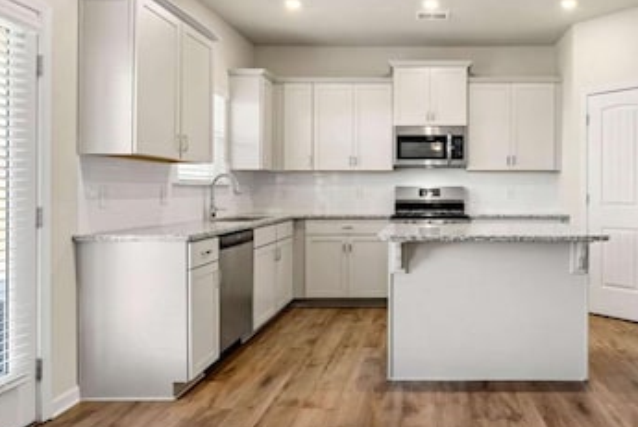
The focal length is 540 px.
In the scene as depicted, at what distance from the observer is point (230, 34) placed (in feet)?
18.1

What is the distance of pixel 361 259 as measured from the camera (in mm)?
5550

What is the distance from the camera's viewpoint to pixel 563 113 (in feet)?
17.3

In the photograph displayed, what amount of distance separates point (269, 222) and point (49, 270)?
2017 mm

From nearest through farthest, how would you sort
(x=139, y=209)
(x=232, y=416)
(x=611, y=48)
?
(x=232, y=416) < (x=139, y=209) < (x=611, y=48)

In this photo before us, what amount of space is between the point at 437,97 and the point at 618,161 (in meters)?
1.93

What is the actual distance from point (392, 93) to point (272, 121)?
1294mm

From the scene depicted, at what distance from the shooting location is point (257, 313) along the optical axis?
450 cm

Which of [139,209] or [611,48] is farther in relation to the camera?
[611,48]

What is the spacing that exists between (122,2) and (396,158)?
3239 mm

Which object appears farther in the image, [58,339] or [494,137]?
[494,137]

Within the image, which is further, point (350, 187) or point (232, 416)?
point (350, 187)

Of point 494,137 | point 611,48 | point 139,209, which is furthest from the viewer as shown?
point 494,137

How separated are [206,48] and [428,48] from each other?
279 cm

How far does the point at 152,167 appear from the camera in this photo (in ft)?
13.1

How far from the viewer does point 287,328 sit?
4848mm

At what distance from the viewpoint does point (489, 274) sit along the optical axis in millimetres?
3226

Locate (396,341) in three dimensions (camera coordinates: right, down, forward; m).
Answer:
(0.50, 0.78, 3.34)

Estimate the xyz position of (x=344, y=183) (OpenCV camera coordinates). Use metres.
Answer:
(0.33, -0.34, 6.14)

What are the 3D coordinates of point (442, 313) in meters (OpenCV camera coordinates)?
(0.78, 0.61, 3.29)

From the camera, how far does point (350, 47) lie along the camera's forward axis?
6.05 m

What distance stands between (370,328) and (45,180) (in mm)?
2764

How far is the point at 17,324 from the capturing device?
284cm
